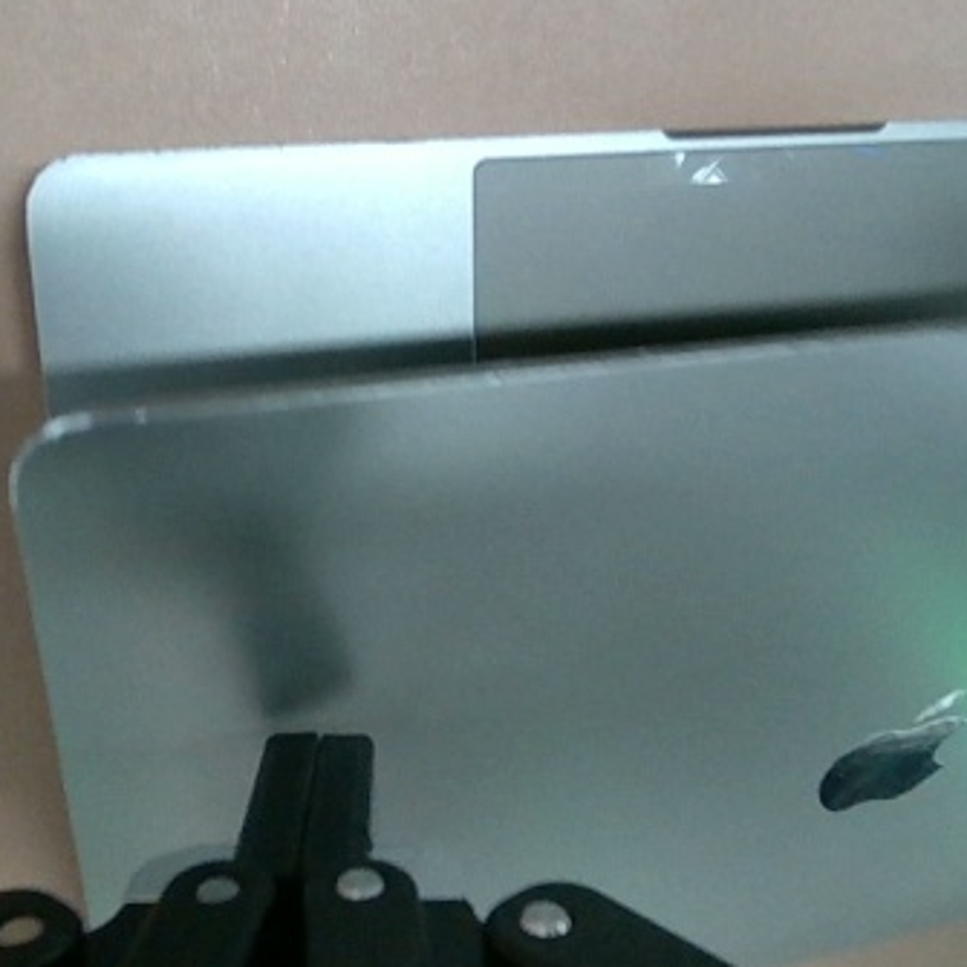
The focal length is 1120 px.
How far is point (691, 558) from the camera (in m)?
0.19
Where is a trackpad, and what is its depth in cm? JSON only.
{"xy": [757, 235], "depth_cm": 23.9}
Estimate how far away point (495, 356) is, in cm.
22.9
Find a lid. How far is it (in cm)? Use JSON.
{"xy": [613, 593], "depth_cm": 19.3}
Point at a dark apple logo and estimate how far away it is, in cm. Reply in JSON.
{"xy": [890, 760], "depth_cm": 24.7}
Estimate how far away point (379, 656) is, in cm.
18.4
